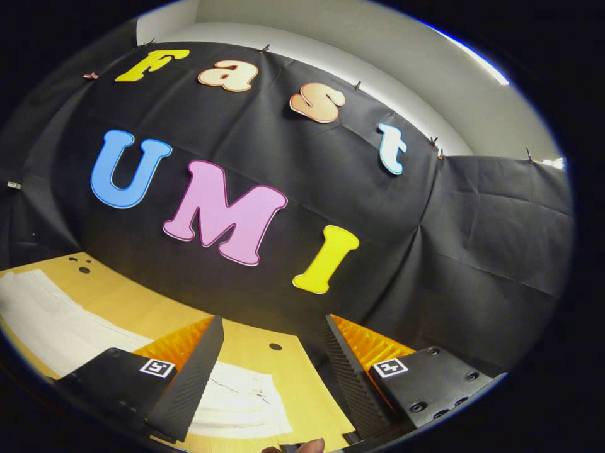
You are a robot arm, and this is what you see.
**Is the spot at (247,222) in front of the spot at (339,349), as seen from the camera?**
No

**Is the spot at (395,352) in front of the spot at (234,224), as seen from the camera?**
Yes

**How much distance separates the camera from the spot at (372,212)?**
About 74.9 centimeters

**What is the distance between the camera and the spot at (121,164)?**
About 46.8 centimeters

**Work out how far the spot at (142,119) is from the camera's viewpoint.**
About 44.6 centimeters

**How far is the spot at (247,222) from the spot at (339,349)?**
About 59.4 centimeters

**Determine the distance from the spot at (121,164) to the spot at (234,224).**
About 51.0 centimeters

